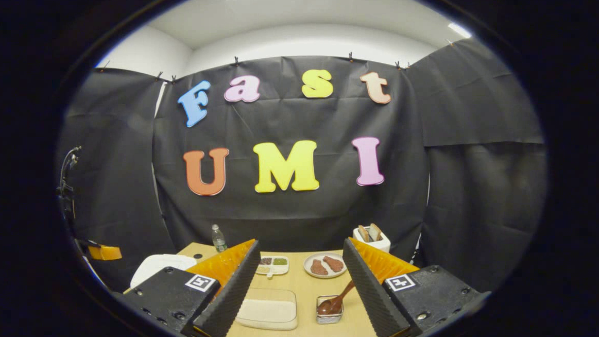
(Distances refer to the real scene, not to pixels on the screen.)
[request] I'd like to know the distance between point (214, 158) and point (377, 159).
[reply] about 37.9 inches
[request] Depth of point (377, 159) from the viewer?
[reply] about 35.3 inches
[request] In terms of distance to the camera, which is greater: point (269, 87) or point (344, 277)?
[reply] point (269, 87)
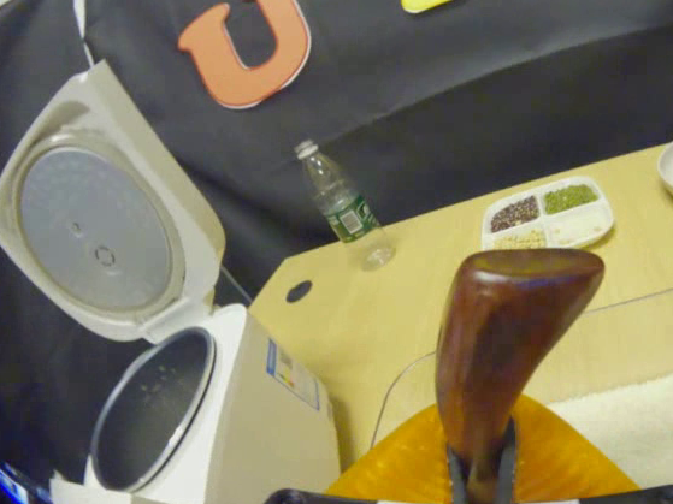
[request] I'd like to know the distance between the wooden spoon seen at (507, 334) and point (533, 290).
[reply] about 0.5 inches
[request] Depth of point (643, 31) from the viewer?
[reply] about 14.2 inches
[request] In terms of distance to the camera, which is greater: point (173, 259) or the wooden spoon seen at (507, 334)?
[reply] point (173, 259)
